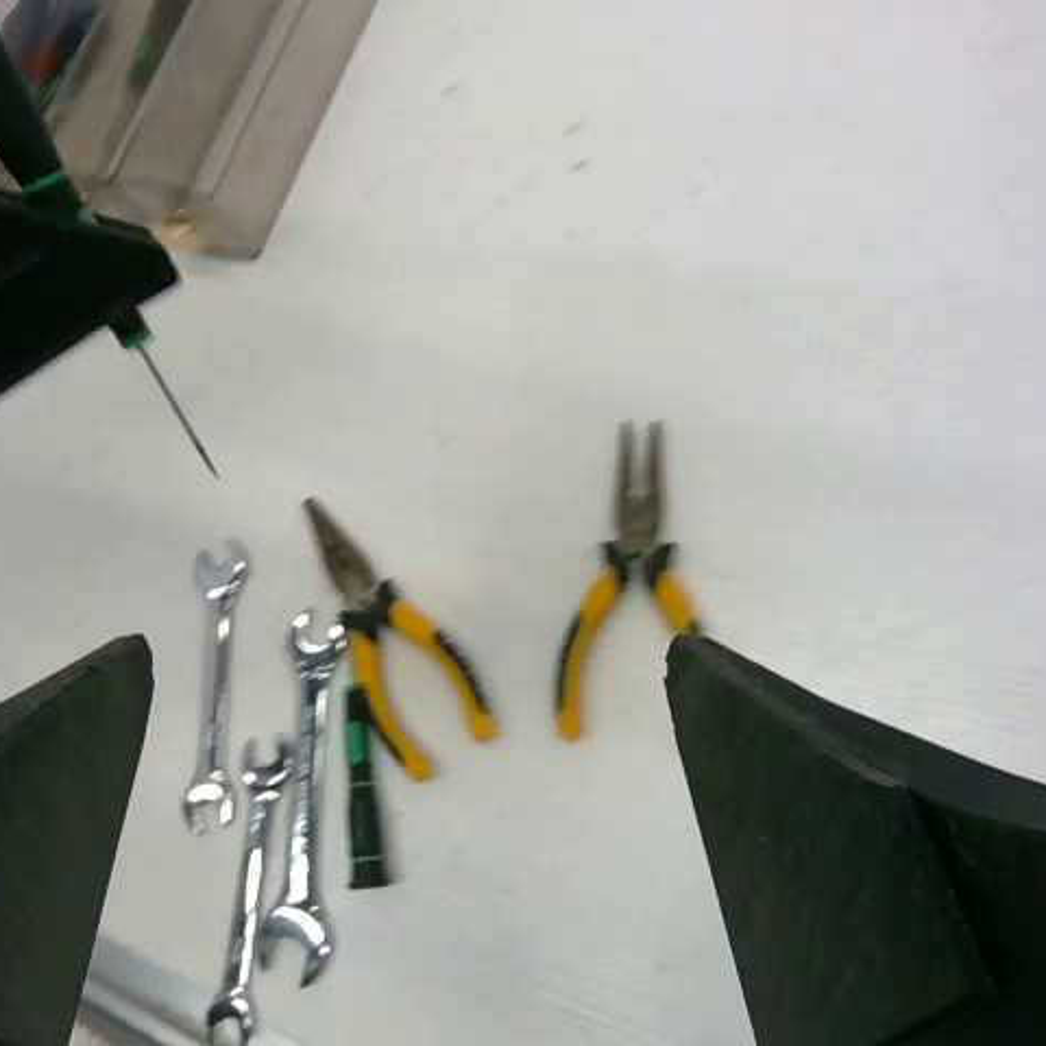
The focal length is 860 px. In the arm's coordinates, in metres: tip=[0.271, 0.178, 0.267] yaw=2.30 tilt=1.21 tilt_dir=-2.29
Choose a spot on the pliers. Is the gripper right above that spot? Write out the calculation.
Pliers: pixel (639, 554)
Where the gripper would land: (594, 772)
Gap right in the picture ≈ 0.031 m
Gap up in the picture ≈ 0.099 m
Picture right, in the arm's axes = (cos(yaw), sin(yaw)) = (cos(2.30), sin(2.30)) = (-0.666, 0.746)
Picture up, in the arm's axes = (-sin(yaw), cos(yaw)) = (-0.746, -0.666)
Move = gap right · picture right + gap up · picture up = 0.031 · (-0.666, 0.746) + 0.099 · (-0.746, -0.666) = (-0.095, -0.043) m
New position = tip + move = (0.271, 0.178) + (-0.095, -0.043) = (0.176, 0.135) m
Length of the move = √((-0.095)² + (-0.043)²) = 0.104 m
Lined up (within 0.02 m)? 0.104 ≥ 0.02, so no
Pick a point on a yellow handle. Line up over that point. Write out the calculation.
Yellow handle: pixel (606, 589)
Where the gripper would land: (594, 772)
Gap right in the picture ≈ 0.014 m
Gap up in the picture ≈ 0.083 m
Picture right, in the arm's axes = (cos(yaw), sin(yaw)) = (cos(2.30), sin(2.30)) = (-0.666, 0.746)
Picture up, in the arm's axes = (-sin(yaw), cos(yaw)) = (-0.746, -0.666)
Move = gap right · picture right + gap up · picture up = 0.014 · (-0.666, 0.746) + 0.083 · (-0.746, -0.666) = (-0.071, -0.045) m
New position = tip + move = (0.271, 0.178) + (-0.071, -0.045) = (0.200, 0.133) m
Length of the move = √((-0.071)² + (-0.045)²) = 0.084 m
Lined up before moving (within 0.02 m)? 0.084 ≥ 0.02, so no
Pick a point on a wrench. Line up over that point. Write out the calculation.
Wrench: pixel (219, 582)
Where the gripper would land: (594, 772)
Gap right in the picture ≈ -0.201 m
Gap up in the picture ≈ 0.110 m
Picture right, in the arm's axes = (cos(yaw), sin(yaw)) = (cos(2.30), sin(2.30)) = (-0.666, 0.746)
Picture up, in the arm's axes = (-sin(yaw), cos(yaw)) = (-0.746, -0.666)
Move = gap right · picture right + gap up · picture up = -0.201 · (-0.666, 0.746) + 0.110 · (-0.746, -0.666) = (0.052, -0.223) m
New position = tip + move = (0.271, 0.178) + (0.052, -0.223) = (0.323, -0.045) m
Length of the move = √(0.052² + (-0.223)²) = 0.229 m
Lined up before moving (within 0.02 m)? 0.229 ≥ 0.02, so no
